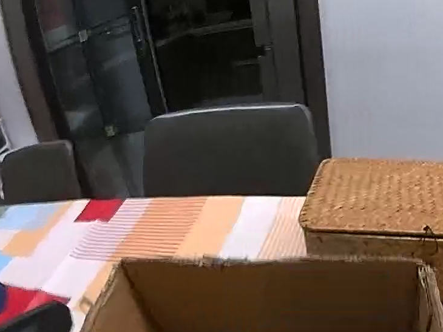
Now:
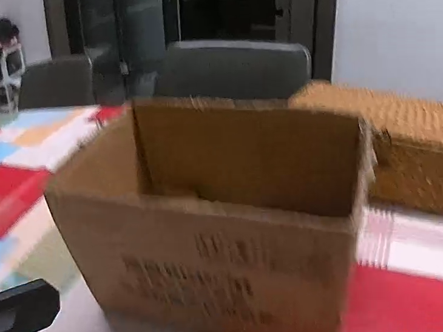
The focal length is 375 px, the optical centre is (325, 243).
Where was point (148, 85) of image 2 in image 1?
[138, 142]
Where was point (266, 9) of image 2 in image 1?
[245, 45]
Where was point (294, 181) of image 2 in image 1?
[340, 330]
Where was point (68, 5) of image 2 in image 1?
[41, 70]
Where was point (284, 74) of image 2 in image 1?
[285, 138]
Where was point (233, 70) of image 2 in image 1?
[226, 139]
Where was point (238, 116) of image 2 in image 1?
[261, 273]
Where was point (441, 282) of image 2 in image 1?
out of view
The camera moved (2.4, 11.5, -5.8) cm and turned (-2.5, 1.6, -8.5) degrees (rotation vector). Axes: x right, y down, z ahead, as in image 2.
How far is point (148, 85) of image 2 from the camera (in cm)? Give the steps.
Same point in image 1: (138, 142)
Lens distortion: too large to triangulate
Depth ≈ 163.2 cm
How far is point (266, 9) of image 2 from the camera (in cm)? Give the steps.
Same point in image 1: (245, 45)
Lens distortion: too large to triangulate
Depth ≈ 283.8 cm
